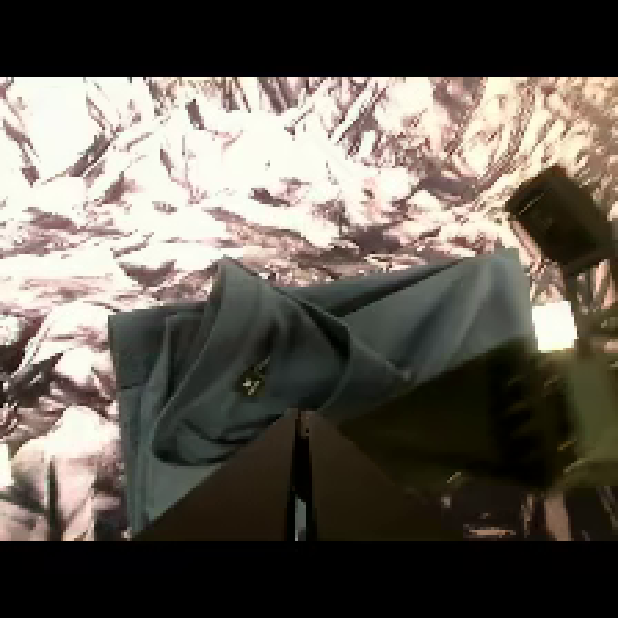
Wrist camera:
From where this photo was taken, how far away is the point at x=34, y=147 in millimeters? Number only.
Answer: 394
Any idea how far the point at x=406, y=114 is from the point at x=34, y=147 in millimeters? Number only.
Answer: 276
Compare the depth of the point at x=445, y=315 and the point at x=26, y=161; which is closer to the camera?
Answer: point at x=26, y=161
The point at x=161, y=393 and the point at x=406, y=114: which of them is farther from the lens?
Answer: point at x=406, y=114
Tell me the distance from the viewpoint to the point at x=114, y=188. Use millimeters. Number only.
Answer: 414
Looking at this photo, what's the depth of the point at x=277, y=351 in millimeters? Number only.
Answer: 441
